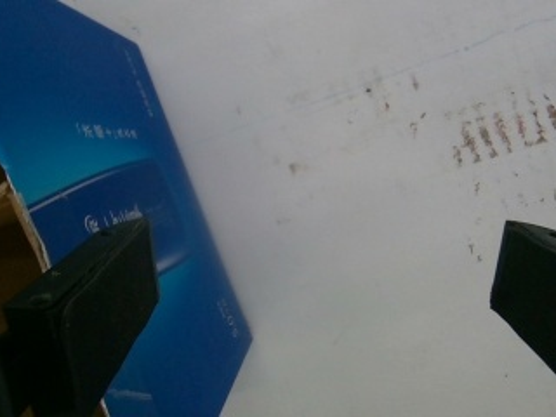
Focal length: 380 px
In this image, the depth of point column 303, row 162 is roughly 279 millimeters.
As the crow flies, point column 263, row 344 to point column 364, row 381 is 88 millimeters.
The distance between the lens and point column 240, row 259 is 300 millimeters.
